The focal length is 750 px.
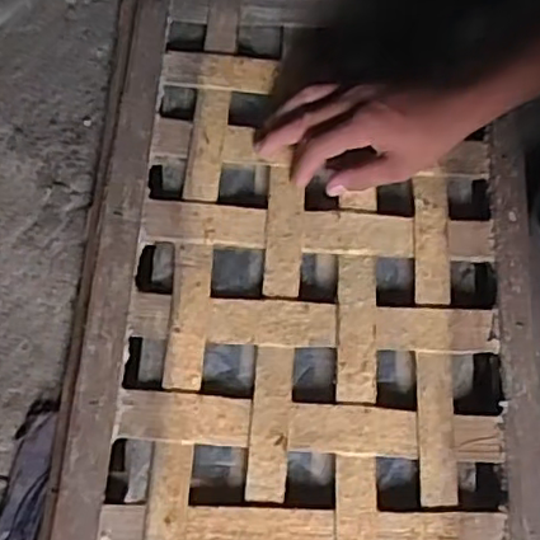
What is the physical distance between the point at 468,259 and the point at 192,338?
0.722 feet

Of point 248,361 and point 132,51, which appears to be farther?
point 132,51

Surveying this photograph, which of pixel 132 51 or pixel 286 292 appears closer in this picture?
pixel 286 292

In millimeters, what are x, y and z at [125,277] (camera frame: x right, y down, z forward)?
(-105, 6, 555)

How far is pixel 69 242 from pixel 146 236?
0.07m

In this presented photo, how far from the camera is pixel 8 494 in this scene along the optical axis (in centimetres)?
53.3

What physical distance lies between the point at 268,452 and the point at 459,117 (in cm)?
27.5

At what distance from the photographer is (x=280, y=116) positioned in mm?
584

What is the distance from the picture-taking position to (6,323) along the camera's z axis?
0.57 m

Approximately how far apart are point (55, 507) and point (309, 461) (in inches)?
6.87

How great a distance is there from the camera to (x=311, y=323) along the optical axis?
557 mm

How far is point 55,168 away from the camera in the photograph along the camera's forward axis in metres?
0.62

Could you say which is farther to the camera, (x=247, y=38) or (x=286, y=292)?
(x=247, y=38)

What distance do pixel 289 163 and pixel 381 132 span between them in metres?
0.09

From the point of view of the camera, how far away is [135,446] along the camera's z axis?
530mm

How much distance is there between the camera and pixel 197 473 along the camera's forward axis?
20.87 inches

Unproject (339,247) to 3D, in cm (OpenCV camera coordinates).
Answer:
(5.5, -1.8, 57.7)

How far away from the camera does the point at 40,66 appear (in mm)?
650

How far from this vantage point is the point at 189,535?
19.96 inches

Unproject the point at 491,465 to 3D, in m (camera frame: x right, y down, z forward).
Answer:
(0.160, 0.141, 0.530)

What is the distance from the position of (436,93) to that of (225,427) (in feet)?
0.93
